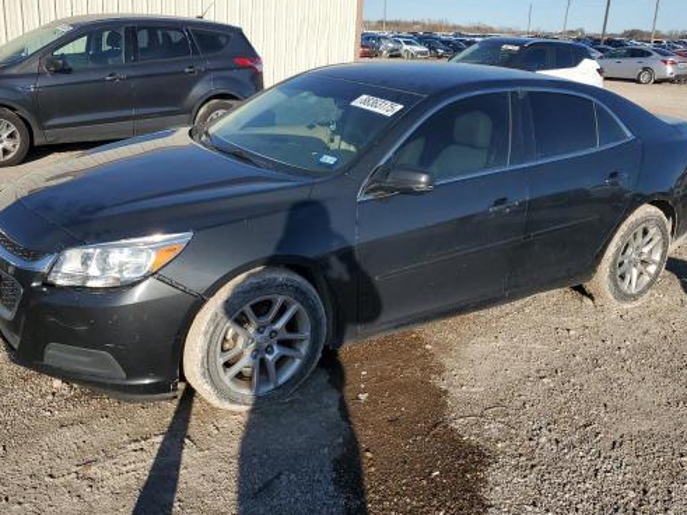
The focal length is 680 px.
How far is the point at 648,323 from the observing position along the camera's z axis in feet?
15.1

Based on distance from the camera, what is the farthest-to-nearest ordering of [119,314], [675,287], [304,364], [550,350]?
[675,287] > [550,350] > [304,364] > [119,314]

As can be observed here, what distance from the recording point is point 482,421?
338cm

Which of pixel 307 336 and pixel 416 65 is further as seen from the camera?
pixel 416 65

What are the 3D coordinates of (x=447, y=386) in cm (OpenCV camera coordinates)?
(55, 69, 367)

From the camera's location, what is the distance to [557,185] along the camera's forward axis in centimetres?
403

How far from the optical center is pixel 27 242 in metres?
2.98

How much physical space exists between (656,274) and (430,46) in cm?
3355

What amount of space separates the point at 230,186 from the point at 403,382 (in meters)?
1.38

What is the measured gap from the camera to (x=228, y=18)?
563 inches

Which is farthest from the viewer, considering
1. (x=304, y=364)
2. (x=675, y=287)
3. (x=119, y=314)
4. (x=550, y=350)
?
(x=675, y=287)

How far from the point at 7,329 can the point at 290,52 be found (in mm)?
13423

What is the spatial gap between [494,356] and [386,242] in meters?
1.13

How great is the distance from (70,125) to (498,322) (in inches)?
229

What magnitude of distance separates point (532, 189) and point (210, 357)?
2.05 m

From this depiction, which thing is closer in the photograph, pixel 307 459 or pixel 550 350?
pixel 307 459

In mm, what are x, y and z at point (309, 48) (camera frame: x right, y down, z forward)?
(-784, -4855, 15820)

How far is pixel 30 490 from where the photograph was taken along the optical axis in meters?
2.69

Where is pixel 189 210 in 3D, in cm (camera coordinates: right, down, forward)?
(-69, -21, 305)

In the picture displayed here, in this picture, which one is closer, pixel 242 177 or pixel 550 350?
pixel 242 177

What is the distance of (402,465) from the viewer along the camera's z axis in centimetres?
300

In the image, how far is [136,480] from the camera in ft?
9.17

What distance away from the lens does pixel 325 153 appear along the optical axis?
11.8 ft
